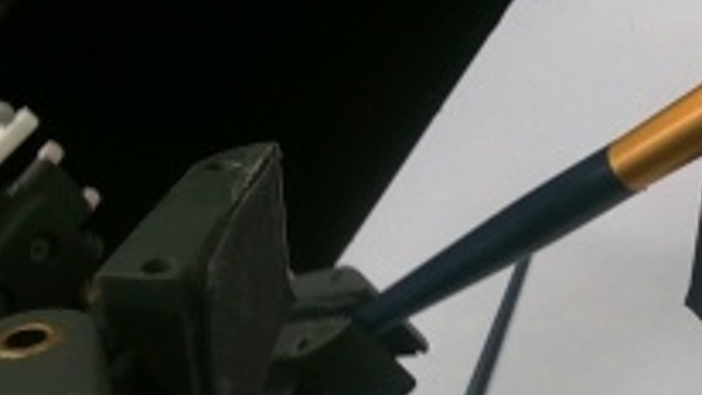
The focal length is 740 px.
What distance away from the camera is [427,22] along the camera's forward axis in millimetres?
1281

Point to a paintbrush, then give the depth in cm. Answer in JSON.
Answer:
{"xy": [683, 124], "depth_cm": 8.3}

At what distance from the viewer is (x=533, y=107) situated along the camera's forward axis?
1.529 ft

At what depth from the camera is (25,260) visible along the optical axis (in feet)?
0.709

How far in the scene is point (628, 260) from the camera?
0.311m

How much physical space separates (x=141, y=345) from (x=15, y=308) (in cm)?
14.9

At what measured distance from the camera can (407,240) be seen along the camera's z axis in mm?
492

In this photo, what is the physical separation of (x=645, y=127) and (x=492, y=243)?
0.033 m

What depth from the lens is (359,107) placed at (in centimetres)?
123.4

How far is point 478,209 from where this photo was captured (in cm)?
44.2

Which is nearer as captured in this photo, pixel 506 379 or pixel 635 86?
pixel 506 379

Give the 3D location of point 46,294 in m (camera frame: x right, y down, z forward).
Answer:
(-0.085, 0.028, 0.221)

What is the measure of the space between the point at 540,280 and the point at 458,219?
0.108 meters

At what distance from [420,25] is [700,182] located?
1.013 metres

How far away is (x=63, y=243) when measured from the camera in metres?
0.226

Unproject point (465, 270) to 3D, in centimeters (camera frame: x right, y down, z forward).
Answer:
(1.9, 1.2, 12.1)

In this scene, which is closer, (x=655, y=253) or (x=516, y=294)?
(x=655, y=253)

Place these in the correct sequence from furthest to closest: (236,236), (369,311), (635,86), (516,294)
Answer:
(635,86) → (516,294) → (369,311) → (236,236)
